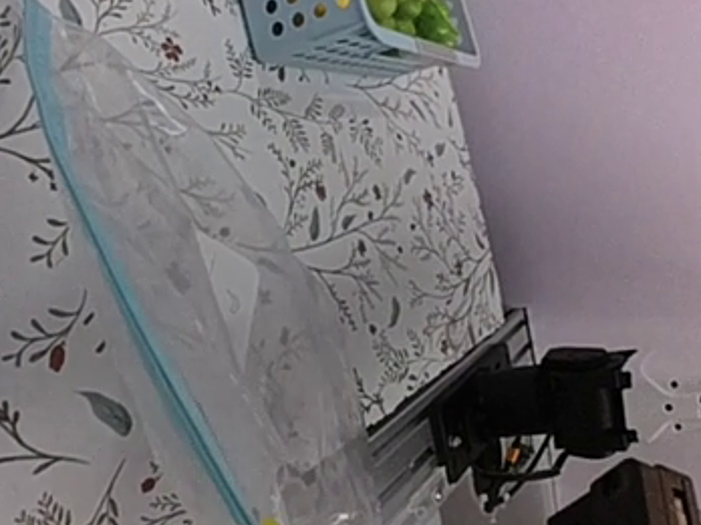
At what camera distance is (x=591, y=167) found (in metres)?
0.72

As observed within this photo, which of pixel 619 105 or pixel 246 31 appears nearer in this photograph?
pixel 246 31

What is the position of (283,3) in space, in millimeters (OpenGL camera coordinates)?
(-38, 152, -381)

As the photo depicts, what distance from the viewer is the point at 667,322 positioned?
706 millimetres

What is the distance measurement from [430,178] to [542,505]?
0.41 m

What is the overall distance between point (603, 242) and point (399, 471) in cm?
39.4

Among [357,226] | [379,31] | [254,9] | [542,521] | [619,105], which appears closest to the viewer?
[379,31]

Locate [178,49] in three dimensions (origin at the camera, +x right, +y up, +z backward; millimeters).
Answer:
(-90, 113, -343)

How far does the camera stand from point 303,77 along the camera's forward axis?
448mm

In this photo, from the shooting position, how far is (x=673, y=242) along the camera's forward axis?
69.2cm

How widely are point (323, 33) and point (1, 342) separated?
0.24m

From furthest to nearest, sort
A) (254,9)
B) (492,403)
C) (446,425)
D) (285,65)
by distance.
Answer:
(492,403), (446,425), (285,65), (254,9)

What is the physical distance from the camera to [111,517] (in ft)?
0.83

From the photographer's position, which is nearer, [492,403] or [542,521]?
[492,403]

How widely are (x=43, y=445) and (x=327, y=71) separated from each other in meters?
0.33

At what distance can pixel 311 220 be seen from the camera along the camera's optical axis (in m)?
0.43

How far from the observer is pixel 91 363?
0.26 metres

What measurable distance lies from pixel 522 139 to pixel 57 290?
0.61 metres

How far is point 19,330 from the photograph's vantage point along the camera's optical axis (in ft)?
0.77

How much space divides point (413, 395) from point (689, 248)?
1.254 ft

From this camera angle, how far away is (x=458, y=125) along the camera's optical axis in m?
0.71

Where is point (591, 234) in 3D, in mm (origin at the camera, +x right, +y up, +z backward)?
(268, 30, -733)
